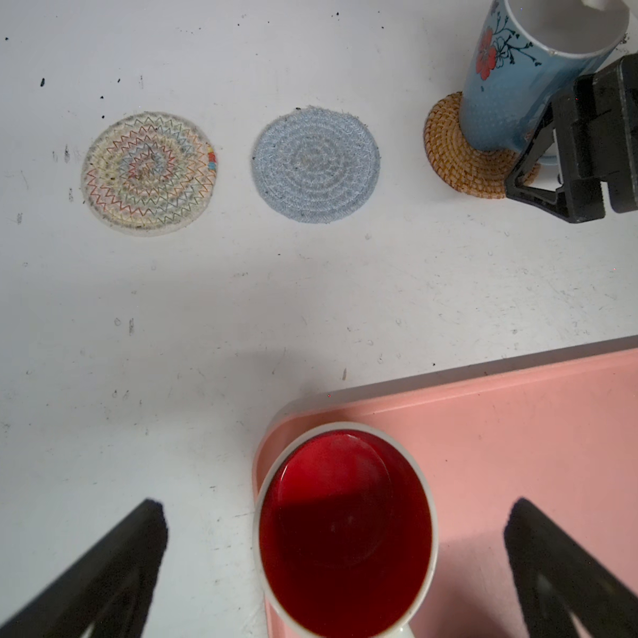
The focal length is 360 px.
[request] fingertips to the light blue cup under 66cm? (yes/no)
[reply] Yes
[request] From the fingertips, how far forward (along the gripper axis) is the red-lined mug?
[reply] Approx. 8.6cm
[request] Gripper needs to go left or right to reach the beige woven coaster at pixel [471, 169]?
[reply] Right
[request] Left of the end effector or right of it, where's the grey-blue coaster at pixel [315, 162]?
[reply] Left
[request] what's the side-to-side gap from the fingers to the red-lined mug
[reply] 0.7cm to the right
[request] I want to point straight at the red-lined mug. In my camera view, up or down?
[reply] Down
